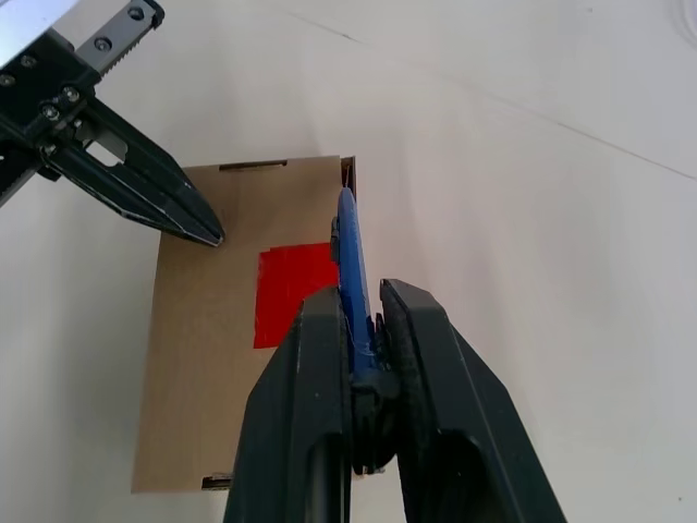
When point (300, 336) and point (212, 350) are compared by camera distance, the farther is point (212, 350).
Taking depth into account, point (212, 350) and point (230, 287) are 3 cm apart.
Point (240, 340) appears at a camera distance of 18 cm.
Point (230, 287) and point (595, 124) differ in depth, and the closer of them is point (230, 287).
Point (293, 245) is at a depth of 19 cm.
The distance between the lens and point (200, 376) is 17 cm.
